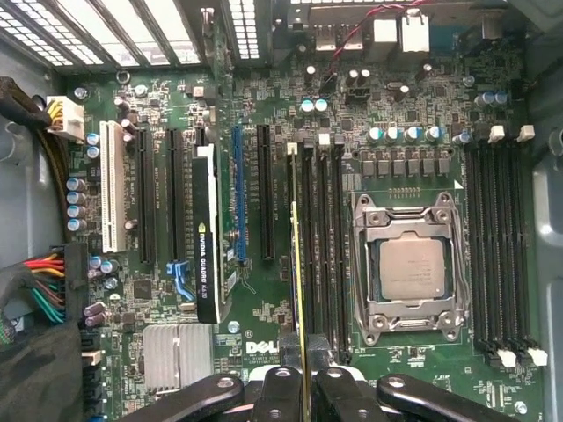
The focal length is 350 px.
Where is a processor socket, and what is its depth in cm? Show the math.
Position in the image: (413, 268)
Edges: (407, 207), (412, 329)
Span in the image = sqrt((412 - 407)**2 + (329 - 207)**2) = 122 px
True span ~ 8.3 cm
Depth = focal length * true span / span in the image = 350 * 8.3 / 122 = 23.8 cm
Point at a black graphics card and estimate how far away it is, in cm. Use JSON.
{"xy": [207, 232], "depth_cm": 17.0}
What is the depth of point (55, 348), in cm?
18.9
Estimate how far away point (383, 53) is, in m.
0.230
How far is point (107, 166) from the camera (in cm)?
22.5
